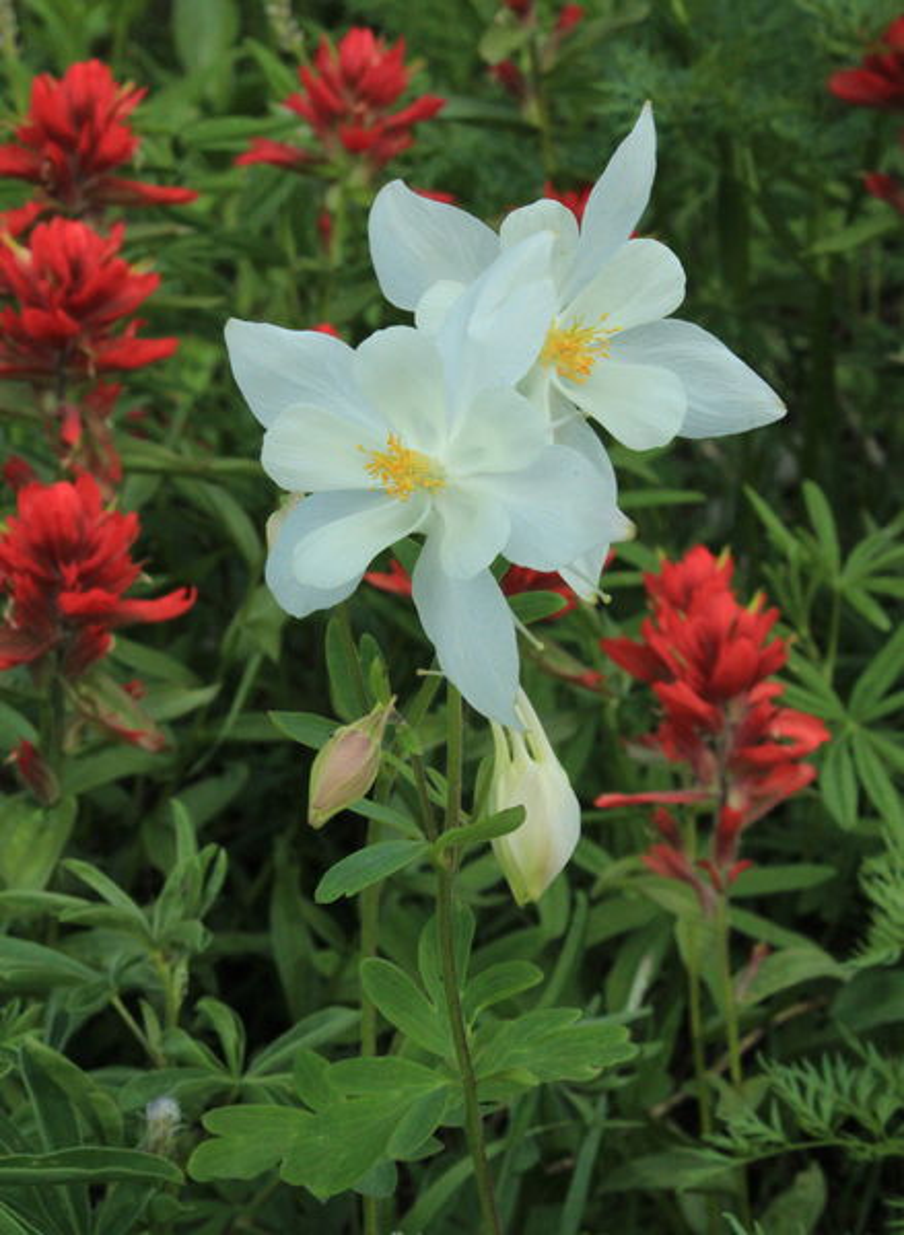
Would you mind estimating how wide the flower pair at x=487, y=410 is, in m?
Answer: about 0.089 m
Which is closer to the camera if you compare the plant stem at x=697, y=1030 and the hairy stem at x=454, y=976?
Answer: the hairy stem
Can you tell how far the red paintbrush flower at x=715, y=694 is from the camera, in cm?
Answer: about 60.1 cm
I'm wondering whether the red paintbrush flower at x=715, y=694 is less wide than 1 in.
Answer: no
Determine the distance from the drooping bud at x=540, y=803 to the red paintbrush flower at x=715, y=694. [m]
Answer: about 0.160 m
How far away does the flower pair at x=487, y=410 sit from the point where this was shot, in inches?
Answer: about 16.6 in
